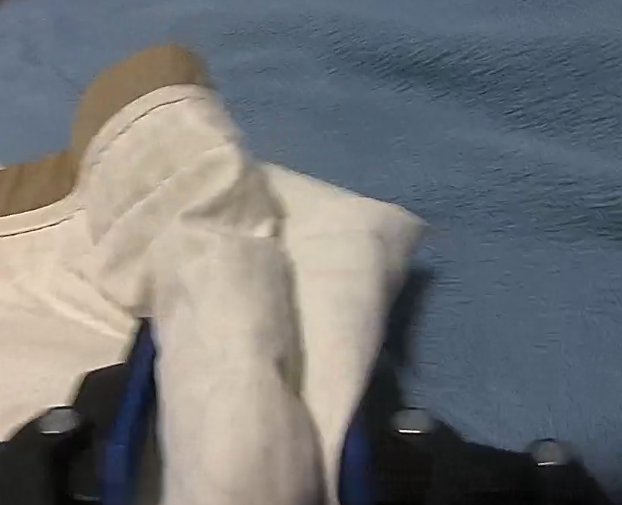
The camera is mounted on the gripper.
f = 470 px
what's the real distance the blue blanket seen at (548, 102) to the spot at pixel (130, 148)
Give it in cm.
11.6 centimetres.
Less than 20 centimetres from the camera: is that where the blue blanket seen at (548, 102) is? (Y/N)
Y.
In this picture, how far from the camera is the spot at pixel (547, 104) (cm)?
11.4 centimetres.
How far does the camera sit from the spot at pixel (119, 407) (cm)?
8.1 centimetres.
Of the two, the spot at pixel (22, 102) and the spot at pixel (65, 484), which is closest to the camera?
The spot at pixel (65, 484).
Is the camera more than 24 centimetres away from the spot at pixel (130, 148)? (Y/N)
N.
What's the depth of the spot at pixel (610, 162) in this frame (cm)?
9.8 centimetres.
